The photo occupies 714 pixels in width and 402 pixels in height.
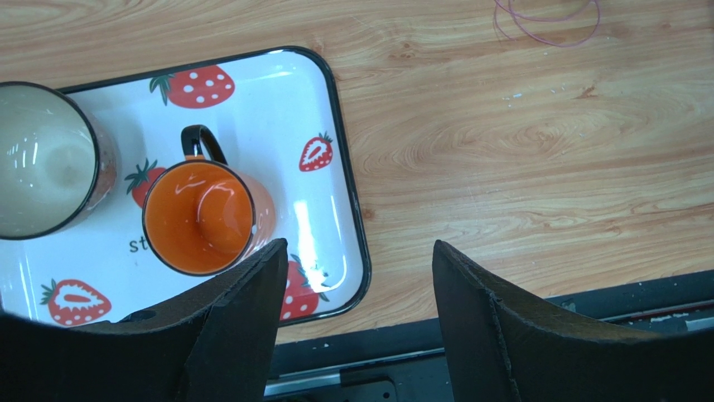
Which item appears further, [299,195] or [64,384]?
[299,195]

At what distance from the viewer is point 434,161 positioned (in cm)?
37.1

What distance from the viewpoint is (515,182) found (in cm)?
37.3

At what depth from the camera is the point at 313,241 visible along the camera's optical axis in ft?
1.189

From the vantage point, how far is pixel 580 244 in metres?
0.373

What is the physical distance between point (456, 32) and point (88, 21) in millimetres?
377

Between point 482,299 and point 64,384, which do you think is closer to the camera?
point 64,384

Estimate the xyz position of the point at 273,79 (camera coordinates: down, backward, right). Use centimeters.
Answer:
(-12.5, -36.3, -8.9)

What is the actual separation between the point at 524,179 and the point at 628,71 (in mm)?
161

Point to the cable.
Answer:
(549, 20)

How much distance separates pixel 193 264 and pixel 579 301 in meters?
0.386

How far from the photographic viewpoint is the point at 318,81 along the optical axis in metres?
0.358

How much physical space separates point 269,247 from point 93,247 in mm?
329

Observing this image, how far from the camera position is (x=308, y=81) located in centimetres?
36.1

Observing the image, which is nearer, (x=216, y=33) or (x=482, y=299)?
(x=482, y=299)

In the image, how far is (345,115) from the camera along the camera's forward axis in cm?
37.0

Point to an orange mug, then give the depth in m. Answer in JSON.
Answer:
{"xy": [198, 218], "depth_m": 0.352}

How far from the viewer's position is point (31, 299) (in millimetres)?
356

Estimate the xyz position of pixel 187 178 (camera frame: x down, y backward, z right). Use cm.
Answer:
(-2.2, -29.9, -14.5)
